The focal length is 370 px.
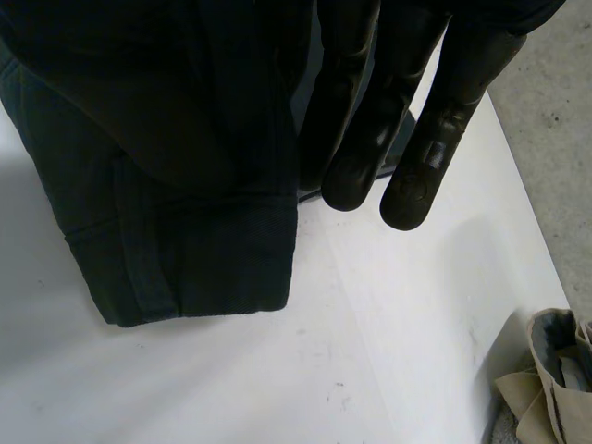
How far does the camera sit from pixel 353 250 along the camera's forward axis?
274 millimetres

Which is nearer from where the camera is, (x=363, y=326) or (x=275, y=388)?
(x=275, y=388)

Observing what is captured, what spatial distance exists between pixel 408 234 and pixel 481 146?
291mm

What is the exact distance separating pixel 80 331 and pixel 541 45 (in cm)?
73.5

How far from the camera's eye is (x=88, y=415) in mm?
140

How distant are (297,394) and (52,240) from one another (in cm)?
14.8

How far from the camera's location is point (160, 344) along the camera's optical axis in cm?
16.5

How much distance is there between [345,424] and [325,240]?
11.7cm

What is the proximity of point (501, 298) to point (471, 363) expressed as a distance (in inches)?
4.99

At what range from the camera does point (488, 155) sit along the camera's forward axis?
54.6 centimetres

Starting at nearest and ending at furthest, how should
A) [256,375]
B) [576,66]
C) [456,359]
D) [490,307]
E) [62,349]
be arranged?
1. [62,349]
2. [256,375]
3. [456,359]
4. [490,307]
5. [576,66]

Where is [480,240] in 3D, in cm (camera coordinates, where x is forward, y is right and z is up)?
(43.4, 22.5, -2.5)

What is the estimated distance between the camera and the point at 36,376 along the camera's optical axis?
13.3 cm

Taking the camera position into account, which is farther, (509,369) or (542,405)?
(509,369)

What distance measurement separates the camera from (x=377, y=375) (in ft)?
0.83

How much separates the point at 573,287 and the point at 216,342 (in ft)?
2.23

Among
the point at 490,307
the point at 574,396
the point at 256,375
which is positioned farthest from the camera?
the point at 490,307

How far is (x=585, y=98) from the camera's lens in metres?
0.56

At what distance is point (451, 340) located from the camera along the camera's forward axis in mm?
331

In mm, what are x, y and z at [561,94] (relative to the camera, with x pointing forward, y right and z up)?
(581, 432, 200)

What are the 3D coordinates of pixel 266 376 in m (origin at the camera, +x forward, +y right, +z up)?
(0.197, -0.014, -0.085)

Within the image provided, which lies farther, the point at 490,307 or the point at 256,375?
the point at 490,307

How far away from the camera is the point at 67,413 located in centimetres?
13.6
